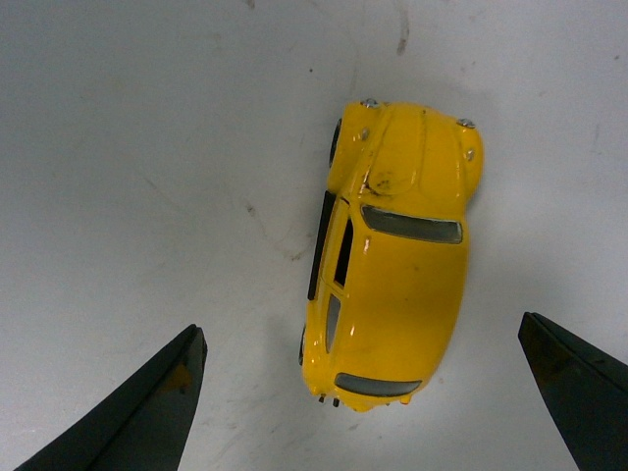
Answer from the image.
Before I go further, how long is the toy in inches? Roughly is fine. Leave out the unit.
3

